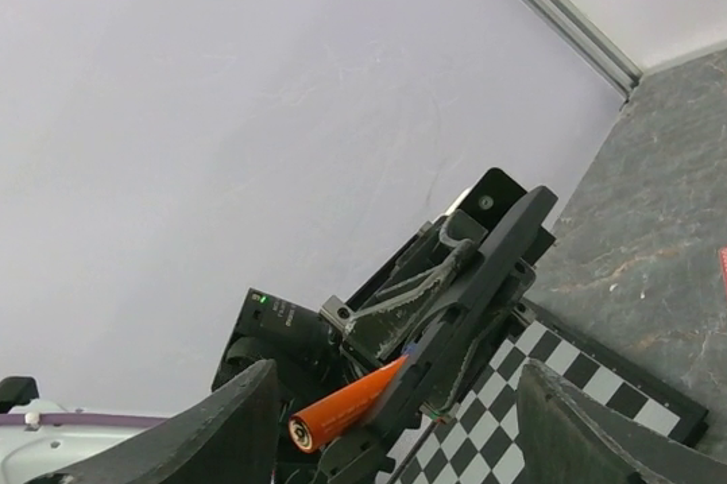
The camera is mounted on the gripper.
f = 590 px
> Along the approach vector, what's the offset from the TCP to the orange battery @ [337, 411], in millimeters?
38 millimeters
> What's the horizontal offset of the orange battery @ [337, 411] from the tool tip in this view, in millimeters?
26 millimeters to the left
